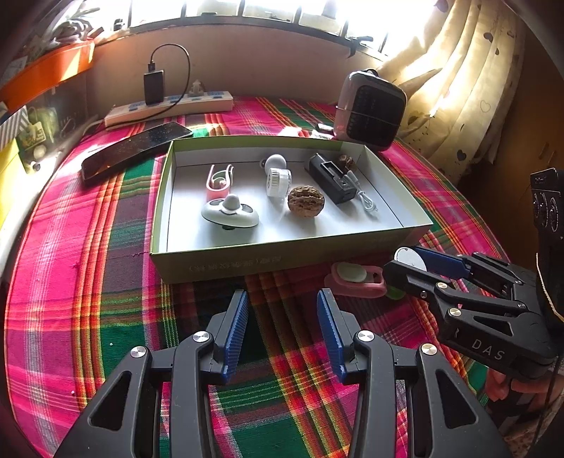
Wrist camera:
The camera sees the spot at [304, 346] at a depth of 127 mm.
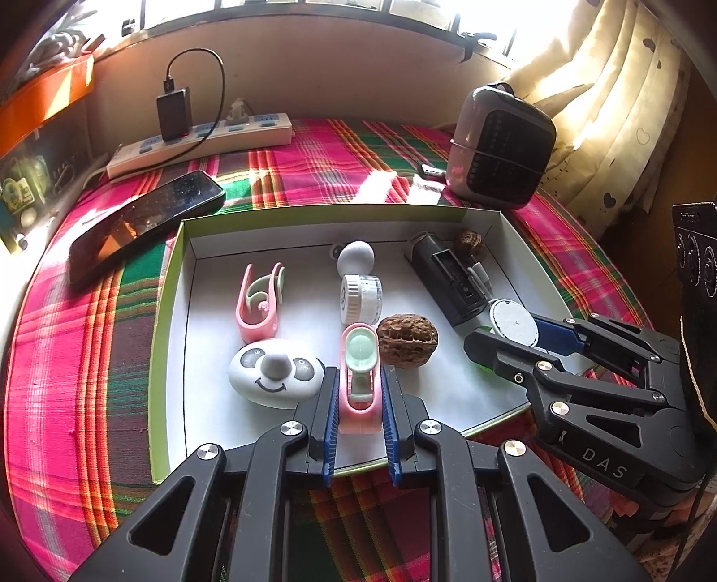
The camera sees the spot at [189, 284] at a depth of 150 mm.
